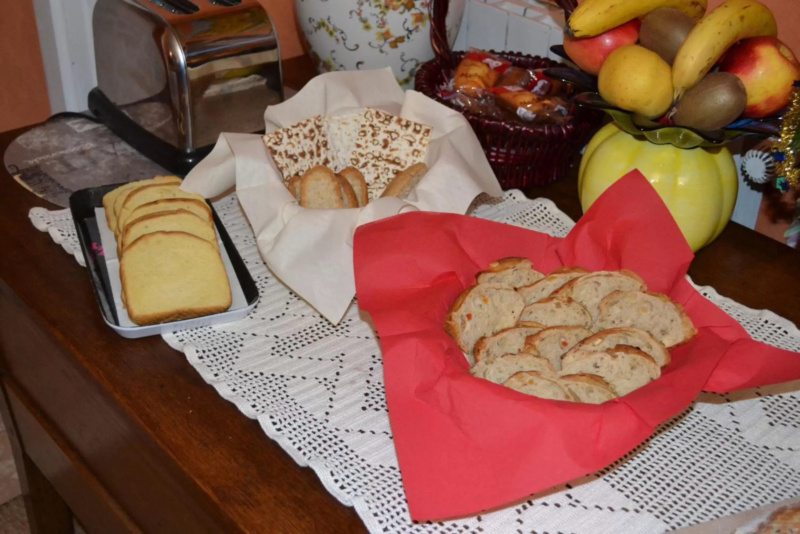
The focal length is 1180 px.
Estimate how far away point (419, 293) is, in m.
1.055
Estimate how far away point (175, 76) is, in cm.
131.8
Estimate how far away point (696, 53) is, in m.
1.099
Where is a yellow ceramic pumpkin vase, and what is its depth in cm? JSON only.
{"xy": [669, 175], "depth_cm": 118.9}
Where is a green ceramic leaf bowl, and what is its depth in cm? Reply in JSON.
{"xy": [658, 128], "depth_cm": 115.5}
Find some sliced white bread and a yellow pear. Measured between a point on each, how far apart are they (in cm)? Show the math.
Sliced white bread: pixel (173, 278), depth ≈ 113.0 cm
Yellow pear: pixel (637, 81), depth ≈ 111.9 cm
Difference in the image plane ≈ 48.0 cm
Depth difference = 113.0 - 111.9 = 1.1 cm
Straight-line distance = sqrt(difference in the image plane^2 + depth difference^2) = sqrt(48.0^2 + 1.1^2) = 48.0 cm
